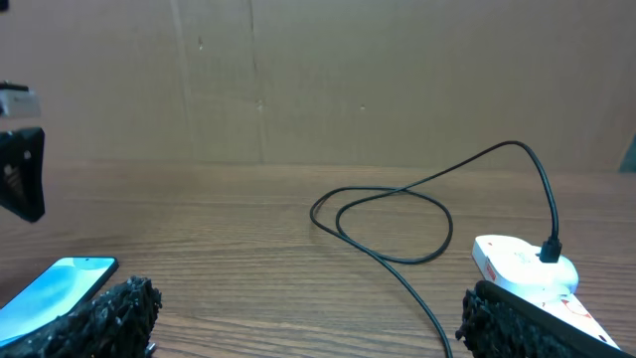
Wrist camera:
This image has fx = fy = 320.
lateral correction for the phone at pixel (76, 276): left
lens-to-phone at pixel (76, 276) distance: 35.4 cm
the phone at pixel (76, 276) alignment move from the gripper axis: left: 26.6 cm and down: 17.6 cm
